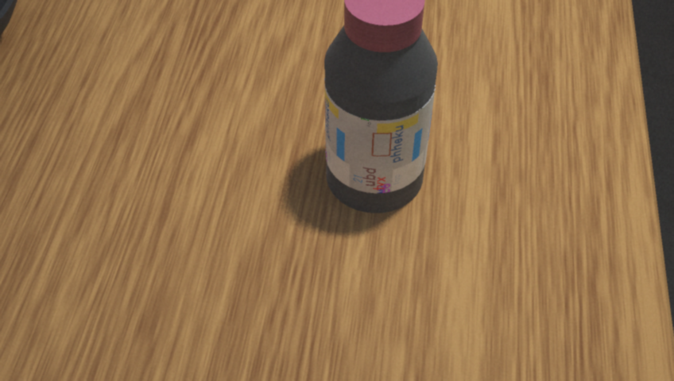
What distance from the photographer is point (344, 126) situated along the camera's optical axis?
13.31 inches

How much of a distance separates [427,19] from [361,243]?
0.15 m

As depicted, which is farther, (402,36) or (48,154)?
(48,154)

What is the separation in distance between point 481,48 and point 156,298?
21.7 cm

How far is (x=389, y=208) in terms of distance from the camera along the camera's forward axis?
375 mm

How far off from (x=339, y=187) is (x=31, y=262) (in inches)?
5.45

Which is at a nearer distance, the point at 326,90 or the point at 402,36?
the point at 402,36

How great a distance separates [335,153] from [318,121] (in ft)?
0.19

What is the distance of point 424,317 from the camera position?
1.125 feet

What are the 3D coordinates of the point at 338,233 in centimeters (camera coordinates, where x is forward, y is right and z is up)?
(36.9, 0.1, -1.9)

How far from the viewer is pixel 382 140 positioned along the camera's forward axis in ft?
1.10

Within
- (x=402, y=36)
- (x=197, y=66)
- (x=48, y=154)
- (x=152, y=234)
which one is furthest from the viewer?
(x=197, y=66)

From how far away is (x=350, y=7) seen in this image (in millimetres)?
305

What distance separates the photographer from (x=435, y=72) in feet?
1.08

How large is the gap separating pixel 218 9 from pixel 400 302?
21.0cm

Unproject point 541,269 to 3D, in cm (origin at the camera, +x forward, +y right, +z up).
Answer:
(35.8, 8.8, -3.4)

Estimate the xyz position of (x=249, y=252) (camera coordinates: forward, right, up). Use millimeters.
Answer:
(363, -38, -27)

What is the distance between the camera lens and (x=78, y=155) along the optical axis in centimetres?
39.7

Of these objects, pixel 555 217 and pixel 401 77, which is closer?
pixel 401 77

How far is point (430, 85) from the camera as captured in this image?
0.33 m

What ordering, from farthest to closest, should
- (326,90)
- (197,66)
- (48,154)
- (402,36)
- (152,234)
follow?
(197,66)
(48,154)
(152,234)
(326,90)
(402,36)

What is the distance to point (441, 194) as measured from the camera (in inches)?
15.07

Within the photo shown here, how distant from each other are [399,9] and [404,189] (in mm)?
92
